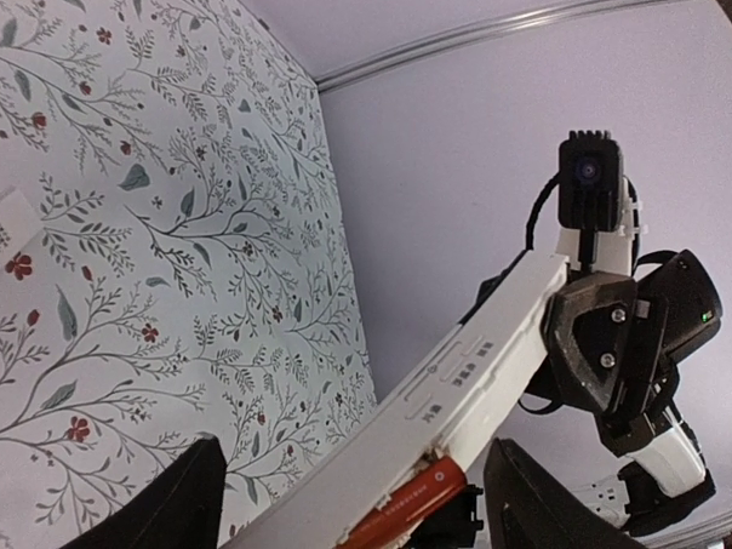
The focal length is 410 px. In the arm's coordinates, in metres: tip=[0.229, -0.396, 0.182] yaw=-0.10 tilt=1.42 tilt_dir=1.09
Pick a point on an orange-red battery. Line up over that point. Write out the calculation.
Orange-red battery: at (412, 501)
Spot straight below the gripper: (355, 465)
Gap right in the image ≈ 0.004 m
Gap up in the image ≈ -0.010 m
Image right, in the arm's axes = (cos(yaw), sin(yaw)) = (cos(-0.10), sin(-0.10)) = (0.995, -0.100)
Image up, in the arm's axes = (-sin(yaw), cos(yaw)) = (0.100, 0.995)
Move = gap right × image right + gap up × image up = 0.004 × (0.995, -0.100) + (-0.010) × (0.100, 0.995) = (0.003, -0.010) m
Goal = tip + move = (0.229, -0.396) + (0.003, -0.010) = (0.232, -0.406) m
Length of the move = √(0.003² + (-0.010)²) = 0.010 m
Lined up before the move (within 0.02 m)? 0.010 < 0.02, so yes
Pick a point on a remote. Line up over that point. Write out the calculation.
Remote: at (467, 379)
Spot straight below the gripper: (355, 465)
Gap right in the image ≈ 0.011 m
Gap up in the image ≈ 0.023 m
Image right, in the arm's axes = (cos(yaw), sin(yaw)) = (cos(-0.10), sin(-0.10)) = (0.995, -0.100)
Image up, in the arm's axes = (-sin(yaw), cos(yaw)) = (0.100, 0.995)
Move = gap right × image right + gap up × image up = 0.011 × (0.995, -0.100) + 0.023 × (0.100, 0.995) = (0.013, 0.022) m
Goal = tip + move = (0.229, -0.396) + (0.013, 0.022) = (0.242, -0.374) m
Length of the move = √(0.013² + 0.022²) = 0.026 m
Lined up before the move (within 0.02 m)? 0.026 ≥ 0.02, so no
